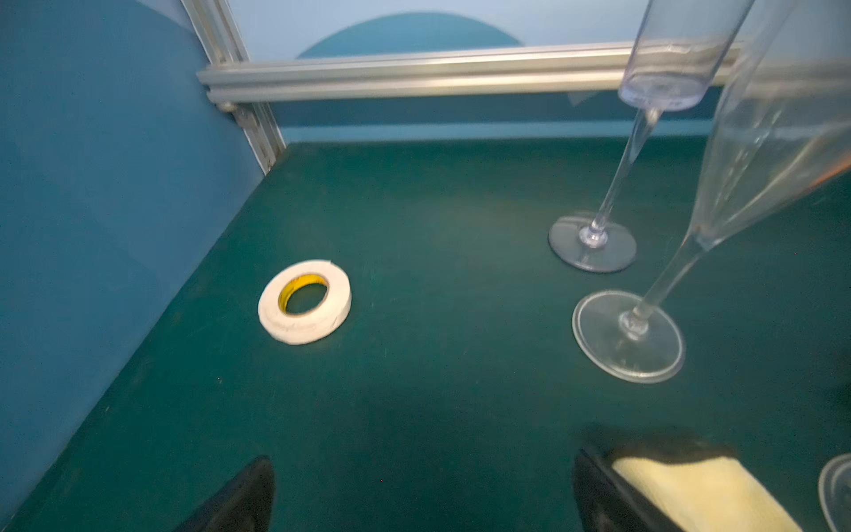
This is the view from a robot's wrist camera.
The axial distance from the jaws to the tape roll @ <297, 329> is 12.6 cm.
The gap from the gripper tips to the stem @ <592, 235> is around 24.7 cm.
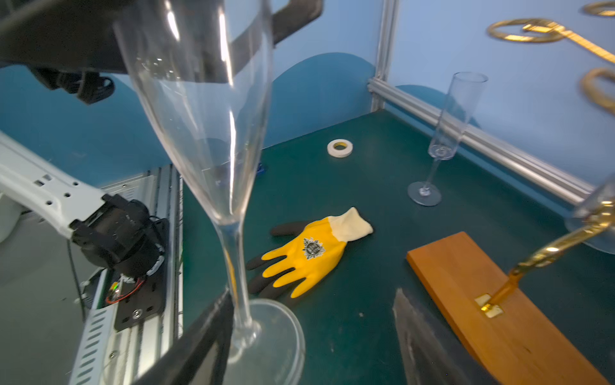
The axial distance from the jaws to the yellow glove is 22.4 cm.
